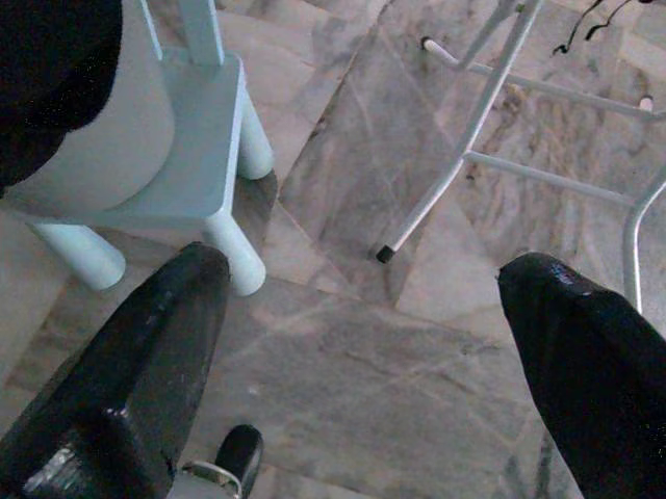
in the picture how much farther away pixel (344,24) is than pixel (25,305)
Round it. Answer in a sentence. Measured from the camera, pixel (344,24) sits behind pixel (25,305) by 0.31 meters.
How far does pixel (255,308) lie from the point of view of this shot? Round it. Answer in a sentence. The scene depth at pixel (255,308) is 0.78 meters.
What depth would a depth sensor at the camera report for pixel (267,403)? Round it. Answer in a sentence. The range from the camera to pixel (267,403) is 0.72 meters.
